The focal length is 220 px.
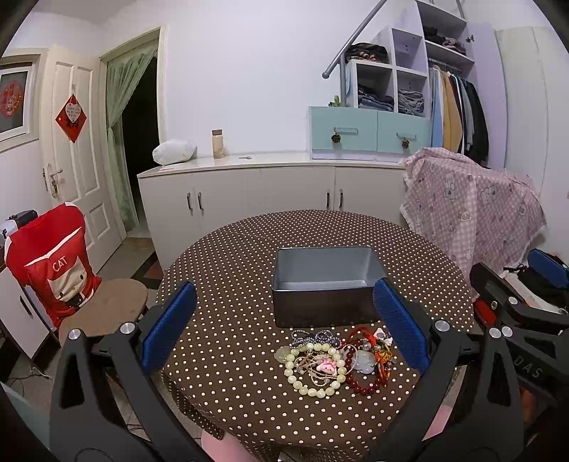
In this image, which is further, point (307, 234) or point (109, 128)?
point (109, 128)

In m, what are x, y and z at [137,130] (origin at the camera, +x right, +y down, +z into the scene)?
(-1.542, -0.919, 1.756)

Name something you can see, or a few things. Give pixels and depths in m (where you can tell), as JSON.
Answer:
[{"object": "dark red bead bracelet", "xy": [362, 382]}, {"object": "pink checked cloth", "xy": [473, 209], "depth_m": 0.608}, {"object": "red-covered chair", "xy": [60, 280]}, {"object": "round brown polka-dot table", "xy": [230, 284], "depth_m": 0.340}, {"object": "pale bead bracelet", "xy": [313, 372]}, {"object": "white sideboard", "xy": [270, 185], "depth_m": 1.096}]

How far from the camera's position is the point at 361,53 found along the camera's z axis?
919 millimetres

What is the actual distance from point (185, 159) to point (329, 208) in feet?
3.313

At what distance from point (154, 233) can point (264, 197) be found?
76.6 centimetres

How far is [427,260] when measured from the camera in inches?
14.27

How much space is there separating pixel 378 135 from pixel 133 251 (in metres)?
2.181

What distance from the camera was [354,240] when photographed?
0.460 meters

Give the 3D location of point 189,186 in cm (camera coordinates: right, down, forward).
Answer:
(-52.4, -18.0, 110.4)

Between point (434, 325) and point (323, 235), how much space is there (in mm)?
426

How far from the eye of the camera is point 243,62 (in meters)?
1.211

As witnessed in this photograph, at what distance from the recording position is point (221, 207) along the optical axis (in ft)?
3.762

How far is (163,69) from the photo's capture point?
1.216 meters

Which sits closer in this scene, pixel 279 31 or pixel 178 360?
pixel 178 360

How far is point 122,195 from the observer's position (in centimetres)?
187.6

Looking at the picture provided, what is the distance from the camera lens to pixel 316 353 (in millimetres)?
211

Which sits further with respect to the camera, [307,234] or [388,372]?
[307,234]
